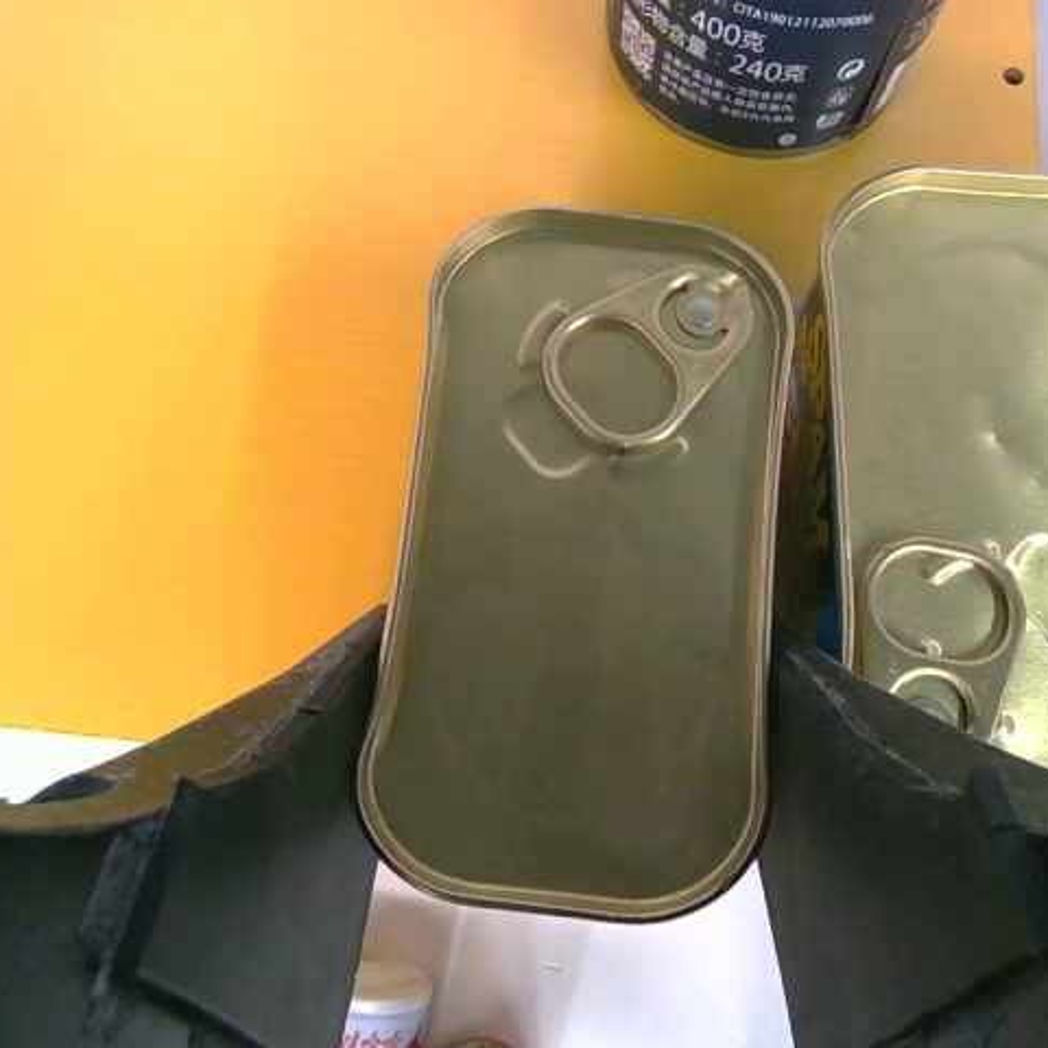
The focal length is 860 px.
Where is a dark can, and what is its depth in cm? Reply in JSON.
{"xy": [773, 66], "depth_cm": 16.7}
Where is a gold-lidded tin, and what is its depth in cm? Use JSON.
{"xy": [1009, 568], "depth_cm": 12.3}
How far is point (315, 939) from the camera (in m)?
0.098
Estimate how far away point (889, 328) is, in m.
0.133
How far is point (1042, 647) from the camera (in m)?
0.120
